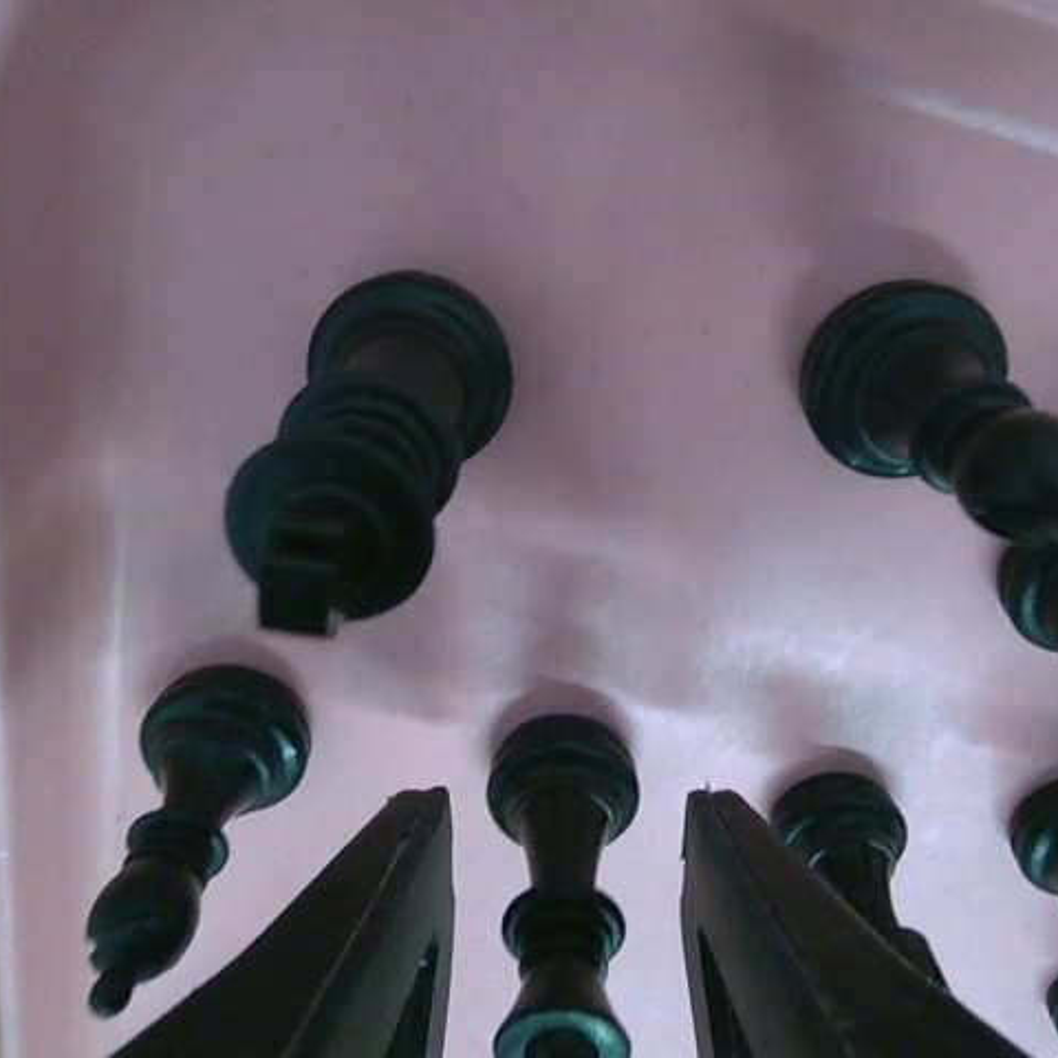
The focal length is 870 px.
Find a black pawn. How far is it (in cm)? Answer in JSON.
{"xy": [228, 728], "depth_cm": 9.8}
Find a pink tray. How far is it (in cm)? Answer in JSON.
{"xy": [657, 181], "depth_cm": 7.9}
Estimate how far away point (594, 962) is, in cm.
8.3
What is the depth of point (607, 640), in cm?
10.2
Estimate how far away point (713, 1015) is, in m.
0.080
